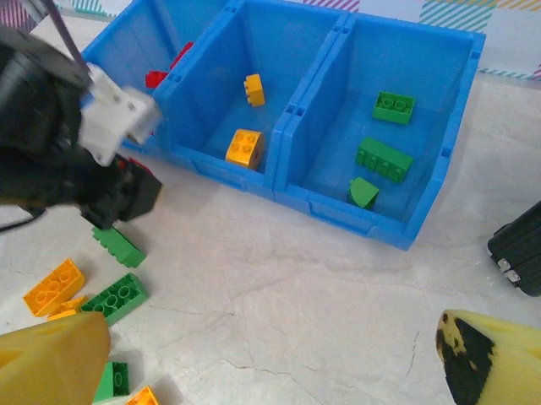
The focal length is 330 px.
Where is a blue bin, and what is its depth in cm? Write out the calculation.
Position in the image: (423, 62)
Edge pixels: (342, 226), (403, 22)
Size in pixels = sqrt((403 - 342)^2 + (226 - 22)^2) = 213 px
Real size: about 24.8 cm
Depth = focal length * real size / size in pixels = 330 * 24.8 / 213 = 38.4 cm
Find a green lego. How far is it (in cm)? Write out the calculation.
Position in the image: (393, 107)
Edge pixels: (375, 103), (411, 111)
Size in pixels = sqrt((411 - 375)^2 + (111 - 103)^2) = 37 px
Real size: about 4.8 cm
Depth = focal length * real size / size in pixels = 330 * 4.8 / 37 = 42.8 cm
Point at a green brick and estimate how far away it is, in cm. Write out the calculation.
Position in the image: (112, 240)
Edge pixels: (110, 253), (124, 237)
Size in pixels = sqrt((124 - 110)^2 + (253 - 237)^2) = 21 px
Real size: about 2.3 cm
Depth = focal length * real size / size in pixels = 330 * 2.3 / 21 = 36.1 cm
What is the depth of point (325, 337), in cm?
33.9
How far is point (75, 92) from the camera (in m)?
0.218
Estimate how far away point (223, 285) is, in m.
0.377
